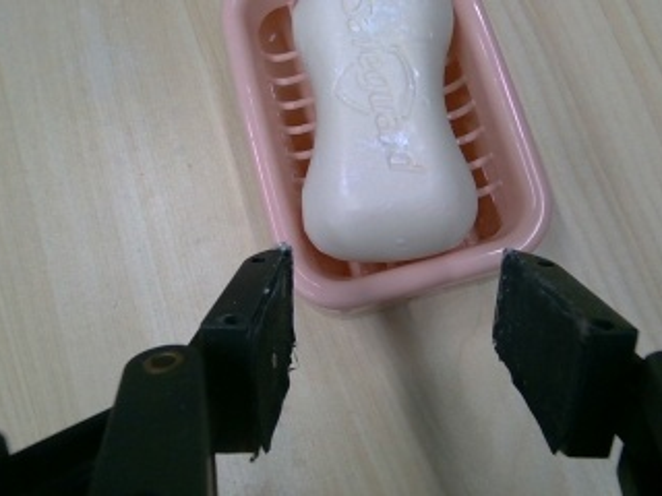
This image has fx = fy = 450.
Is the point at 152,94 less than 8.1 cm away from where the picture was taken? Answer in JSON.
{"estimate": false}

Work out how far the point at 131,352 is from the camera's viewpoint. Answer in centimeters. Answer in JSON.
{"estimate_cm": 16.8}

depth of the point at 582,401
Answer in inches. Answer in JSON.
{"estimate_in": 2.7}

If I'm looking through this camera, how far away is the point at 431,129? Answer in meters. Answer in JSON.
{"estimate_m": 0.121}

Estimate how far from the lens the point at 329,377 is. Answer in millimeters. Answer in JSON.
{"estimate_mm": 159}

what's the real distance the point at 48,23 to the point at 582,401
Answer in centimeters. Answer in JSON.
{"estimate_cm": 23.9}

